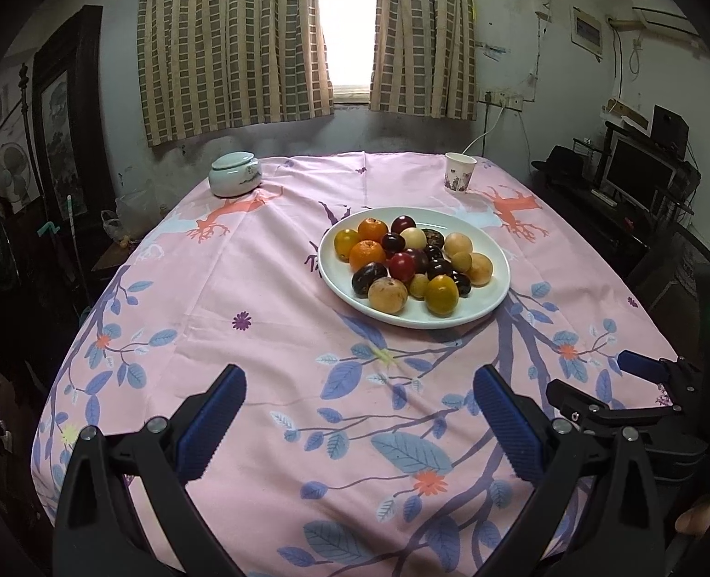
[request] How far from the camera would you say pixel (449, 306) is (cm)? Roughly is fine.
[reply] 29 cm
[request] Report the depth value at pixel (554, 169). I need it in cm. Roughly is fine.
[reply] 101 cm
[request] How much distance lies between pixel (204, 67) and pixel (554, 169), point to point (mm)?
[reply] 1687 mm
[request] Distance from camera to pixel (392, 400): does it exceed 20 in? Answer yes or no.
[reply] No
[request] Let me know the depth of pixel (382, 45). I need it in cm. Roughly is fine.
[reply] 79 cm
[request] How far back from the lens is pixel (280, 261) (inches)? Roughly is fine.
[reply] 16 in
